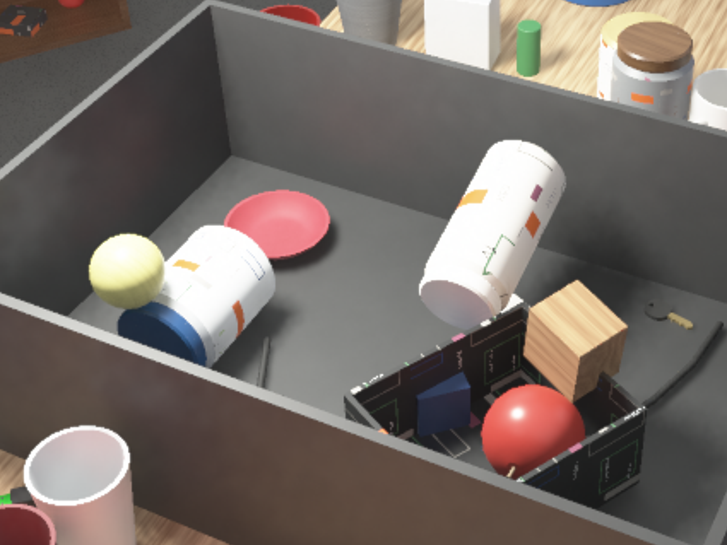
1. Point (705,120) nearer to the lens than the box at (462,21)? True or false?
true
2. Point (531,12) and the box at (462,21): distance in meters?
0.15
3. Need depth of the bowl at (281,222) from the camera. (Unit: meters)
1.28
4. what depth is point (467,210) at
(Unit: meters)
1.09
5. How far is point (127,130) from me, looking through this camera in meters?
1.20
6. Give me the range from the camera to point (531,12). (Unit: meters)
1.55
